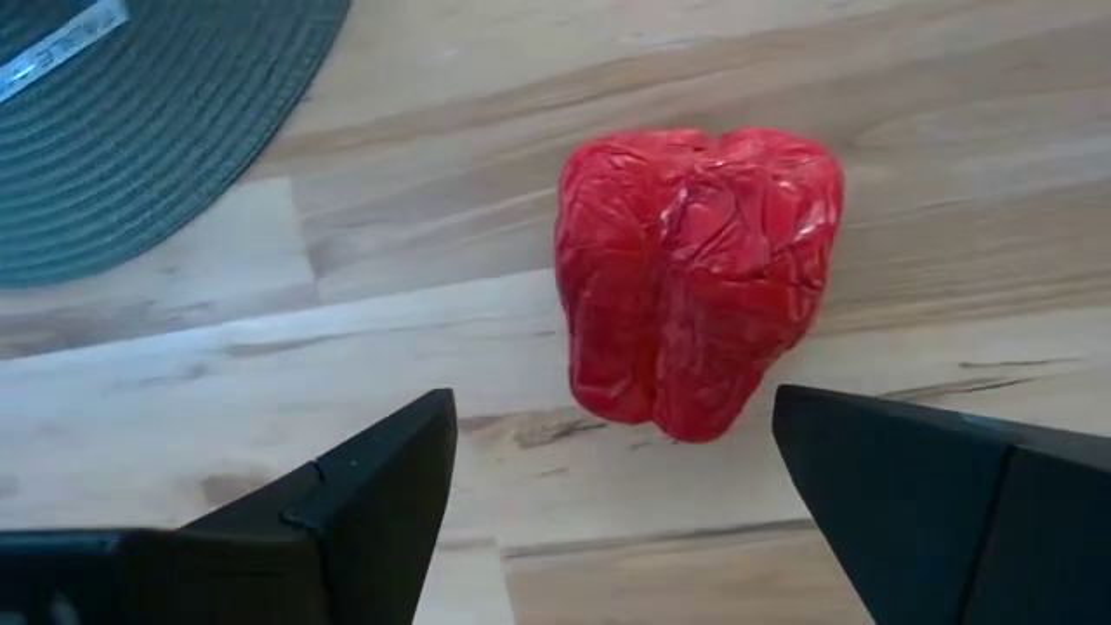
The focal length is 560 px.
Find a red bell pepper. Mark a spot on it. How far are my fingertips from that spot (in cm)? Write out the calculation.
Where the fingertips would meet: at (618, 409), depth ~ 10.9 cm
Red bell pepper: at (698, 304), depth ~ 10.8 cm
Forward = object depth - fingertip depth = 10.8 - 10.9 = -0.1 cm
Right of the fingertips ~ 1.5 cm
Down from the fingertips ~ -2.0 cm
Straight-line distance = sqrt(forward**2 + right**2 + down**2) = sqrt((-0.1)**2 + 1.5**2 + (-2.0)**2) = 2.5 cm
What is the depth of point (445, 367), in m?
0.184
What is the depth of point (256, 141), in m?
0.180
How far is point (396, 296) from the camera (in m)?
0.183
